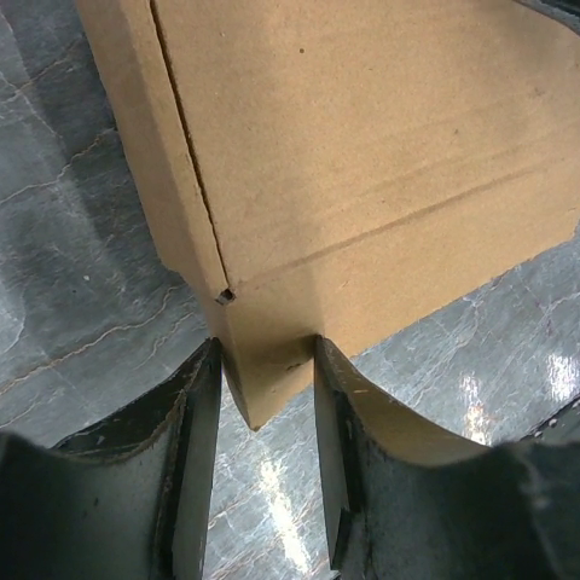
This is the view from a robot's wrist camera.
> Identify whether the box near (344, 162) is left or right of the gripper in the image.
Right.
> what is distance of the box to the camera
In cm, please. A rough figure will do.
12 cm.
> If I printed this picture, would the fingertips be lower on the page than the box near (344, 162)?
Yes.
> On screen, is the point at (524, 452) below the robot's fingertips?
Yes.
